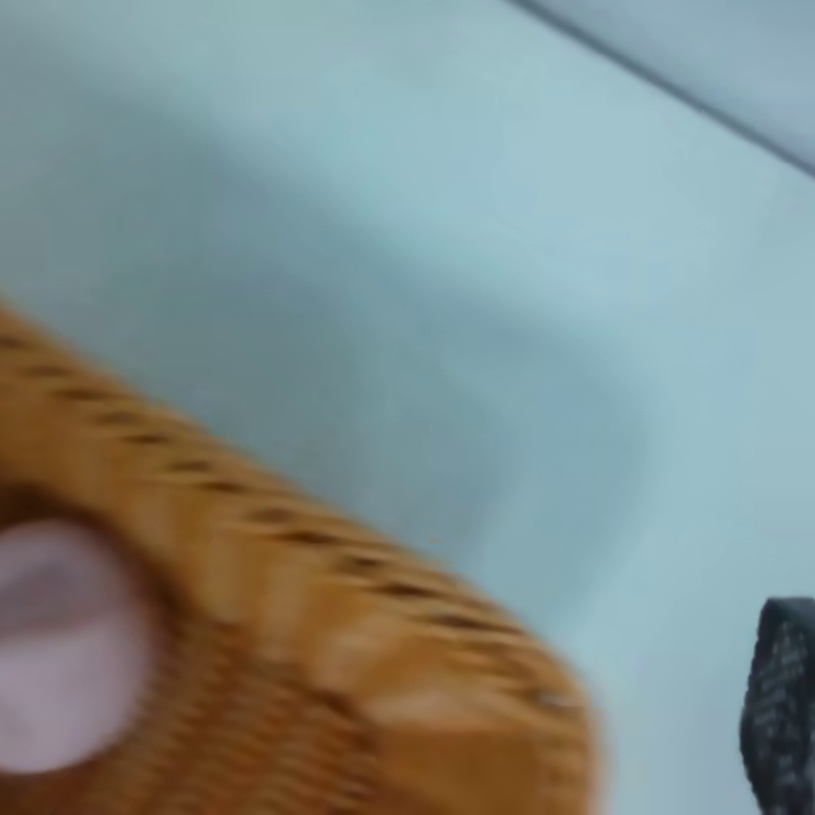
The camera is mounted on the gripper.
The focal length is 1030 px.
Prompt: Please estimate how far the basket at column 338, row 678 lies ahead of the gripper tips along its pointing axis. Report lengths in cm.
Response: About 15.6 cm.

